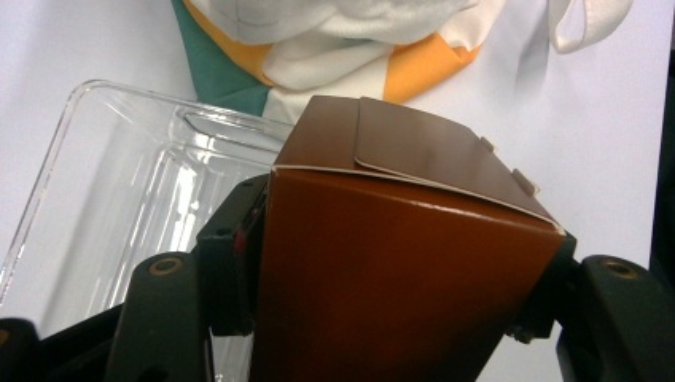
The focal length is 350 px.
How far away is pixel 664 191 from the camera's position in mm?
229

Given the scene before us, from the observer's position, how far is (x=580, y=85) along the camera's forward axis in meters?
0.237

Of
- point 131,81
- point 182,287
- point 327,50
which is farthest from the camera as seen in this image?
point 131,81

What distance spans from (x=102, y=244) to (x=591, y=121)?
323 millimetres

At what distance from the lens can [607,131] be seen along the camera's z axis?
23.3cm

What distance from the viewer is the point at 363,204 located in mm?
66

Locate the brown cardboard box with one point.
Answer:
(406, 263)

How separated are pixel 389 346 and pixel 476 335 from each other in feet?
0.066

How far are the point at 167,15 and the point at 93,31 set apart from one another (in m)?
0.049

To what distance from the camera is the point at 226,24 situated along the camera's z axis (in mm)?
132

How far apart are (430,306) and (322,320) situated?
24 mm

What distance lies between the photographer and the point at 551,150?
0.750ft

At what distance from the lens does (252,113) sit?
19.8 cm

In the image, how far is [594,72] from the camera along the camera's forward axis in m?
0.239

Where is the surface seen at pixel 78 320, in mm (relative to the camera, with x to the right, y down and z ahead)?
(-148, 74, 196)

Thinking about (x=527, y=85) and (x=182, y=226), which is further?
(x=527, y=85)

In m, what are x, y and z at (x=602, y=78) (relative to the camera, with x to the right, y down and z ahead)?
(0.185, -0.079, 0.239)

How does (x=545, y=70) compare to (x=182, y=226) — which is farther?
(x=545, y=70)
